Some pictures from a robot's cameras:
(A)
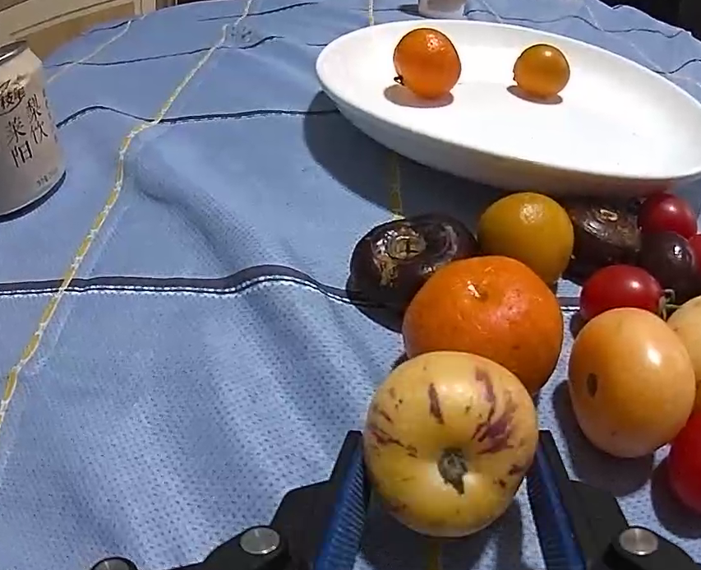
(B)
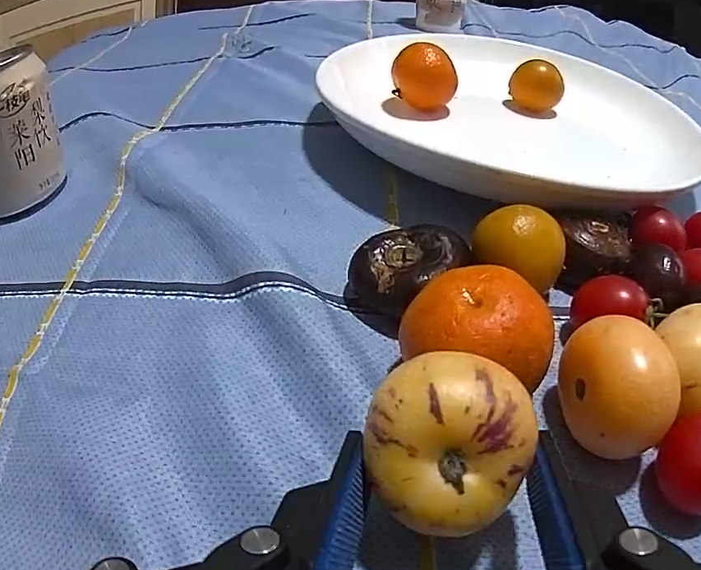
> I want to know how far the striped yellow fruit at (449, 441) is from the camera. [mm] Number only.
95
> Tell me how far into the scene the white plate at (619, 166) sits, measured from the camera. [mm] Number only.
275
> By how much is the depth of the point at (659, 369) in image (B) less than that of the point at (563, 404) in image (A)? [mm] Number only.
27
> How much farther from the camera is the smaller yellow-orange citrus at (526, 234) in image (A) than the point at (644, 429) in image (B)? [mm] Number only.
54
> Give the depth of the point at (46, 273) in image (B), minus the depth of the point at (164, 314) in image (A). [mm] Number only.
28
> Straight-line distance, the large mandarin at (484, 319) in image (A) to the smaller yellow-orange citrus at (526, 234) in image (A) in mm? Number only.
56
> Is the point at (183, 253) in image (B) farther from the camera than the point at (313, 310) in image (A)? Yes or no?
Yes
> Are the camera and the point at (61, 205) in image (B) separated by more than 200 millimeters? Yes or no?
Yes
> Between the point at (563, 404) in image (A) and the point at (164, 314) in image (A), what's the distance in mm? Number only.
147
